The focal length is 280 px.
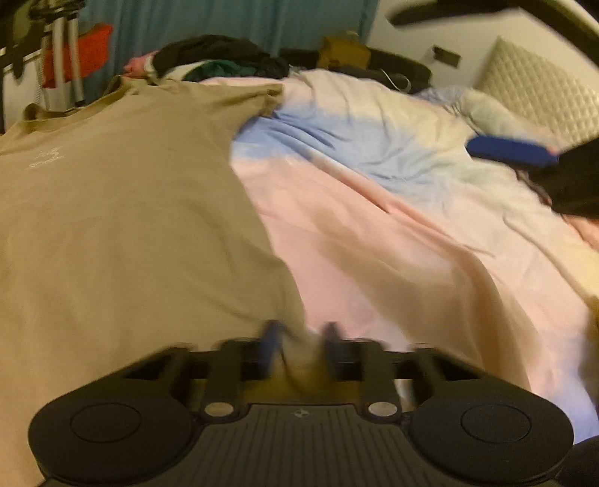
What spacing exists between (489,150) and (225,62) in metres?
1.088

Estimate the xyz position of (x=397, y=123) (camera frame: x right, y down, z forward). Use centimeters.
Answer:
(17.5, -25.0, 44.4)

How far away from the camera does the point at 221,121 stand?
0.321 meters

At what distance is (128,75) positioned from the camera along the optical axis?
32.51 inches

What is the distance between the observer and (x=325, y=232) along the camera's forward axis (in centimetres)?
22.0

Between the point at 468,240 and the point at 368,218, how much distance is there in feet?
0.472

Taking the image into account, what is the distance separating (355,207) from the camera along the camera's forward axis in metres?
0.248

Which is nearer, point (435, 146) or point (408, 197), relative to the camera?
point (408, 197)

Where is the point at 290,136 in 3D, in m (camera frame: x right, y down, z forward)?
(-0.015, -0.161, 0.337)

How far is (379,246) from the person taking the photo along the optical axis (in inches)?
8.37

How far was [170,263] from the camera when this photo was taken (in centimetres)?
17.0

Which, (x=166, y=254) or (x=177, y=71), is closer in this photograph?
(x=166, y=254)

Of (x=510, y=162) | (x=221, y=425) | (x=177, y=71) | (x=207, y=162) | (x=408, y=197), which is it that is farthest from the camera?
(x=177, y=71)

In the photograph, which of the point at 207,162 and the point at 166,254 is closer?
the point at 166,254

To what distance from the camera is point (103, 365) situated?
118mm

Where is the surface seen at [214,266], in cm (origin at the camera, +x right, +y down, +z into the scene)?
(-5.7, 0.4, 17.5)

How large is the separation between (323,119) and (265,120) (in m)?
0.098

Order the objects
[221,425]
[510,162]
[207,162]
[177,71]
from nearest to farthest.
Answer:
[221,425] < [510,162] < [207,162] < [177,71]

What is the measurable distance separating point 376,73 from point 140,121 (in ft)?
3.445

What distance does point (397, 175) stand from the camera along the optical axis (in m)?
0.343

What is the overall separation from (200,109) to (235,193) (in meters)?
0.196

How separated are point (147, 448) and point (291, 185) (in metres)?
0.247

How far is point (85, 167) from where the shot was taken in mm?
218
